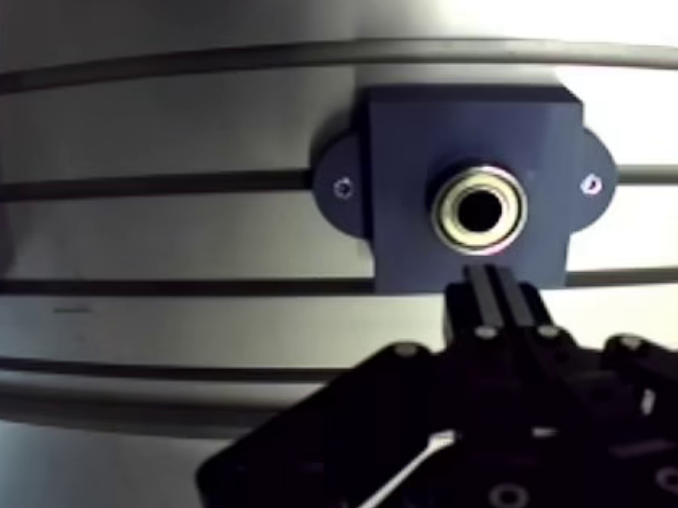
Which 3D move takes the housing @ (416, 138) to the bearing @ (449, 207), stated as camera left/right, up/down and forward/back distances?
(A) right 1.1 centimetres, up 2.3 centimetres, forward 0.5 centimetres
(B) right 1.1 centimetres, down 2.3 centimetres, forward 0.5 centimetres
(B)
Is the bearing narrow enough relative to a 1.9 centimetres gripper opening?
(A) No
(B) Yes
(A)
